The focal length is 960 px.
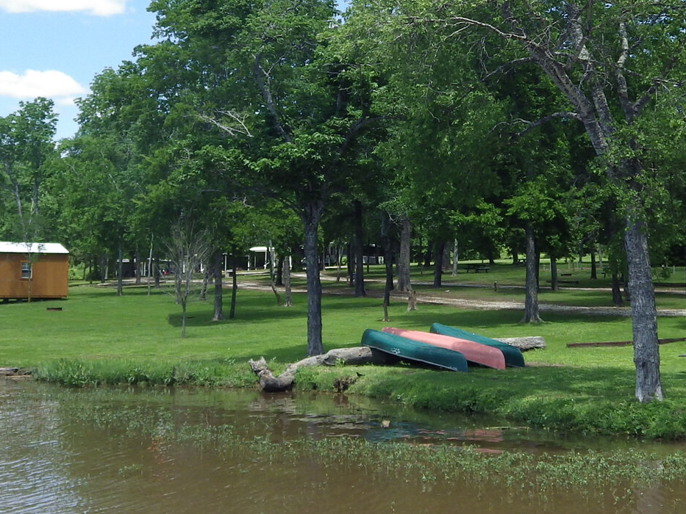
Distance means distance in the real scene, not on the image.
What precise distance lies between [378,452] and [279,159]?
450 inches

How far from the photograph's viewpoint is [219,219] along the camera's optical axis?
131ft

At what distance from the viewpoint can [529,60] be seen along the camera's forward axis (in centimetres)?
1773

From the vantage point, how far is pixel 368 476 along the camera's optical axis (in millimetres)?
13291

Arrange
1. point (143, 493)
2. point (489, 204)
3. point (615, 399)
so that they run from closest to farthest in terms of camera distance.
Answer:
point (143, 493), point (615, 399), point (489, 204)

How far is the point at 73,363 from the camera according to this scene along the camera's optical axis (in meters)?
25.7

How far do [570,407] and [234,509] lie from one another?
711cm

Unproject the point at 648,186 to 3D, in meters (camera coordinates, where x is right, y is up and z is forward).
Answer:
(5.17, 1.19, 15.93)

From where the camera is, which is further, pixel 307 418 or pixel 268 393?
pixel 268 393

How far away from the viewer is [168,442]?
53.9 feet

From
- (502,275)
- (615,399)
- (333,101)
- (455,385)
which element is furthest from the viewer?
(502,275)

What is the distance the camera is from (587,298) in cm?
4728

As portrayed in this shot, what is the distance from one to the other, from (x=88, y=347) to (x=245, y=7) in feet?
38.9

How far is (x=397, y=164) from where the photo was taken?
23072 millimetres

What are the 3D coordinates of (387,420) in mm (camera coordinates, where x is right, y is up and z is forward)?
(838, -3094, 18091)

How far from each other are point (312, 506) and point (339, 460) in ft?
8.40

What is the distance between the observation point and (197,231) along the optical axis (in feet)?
127

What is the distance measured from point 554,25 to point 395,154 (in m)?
5.02

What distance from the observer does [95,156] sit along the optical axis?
65258 millimetres

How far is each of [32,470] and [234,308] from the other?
2985 cm

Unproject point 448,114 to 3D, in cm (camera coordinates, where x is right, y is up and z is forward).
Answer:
(221, 297, 1992)

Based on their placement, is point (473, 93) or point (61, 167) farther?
point (61, 167)

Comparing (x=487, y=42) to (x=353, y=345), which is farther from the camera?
(x=353, y=345)
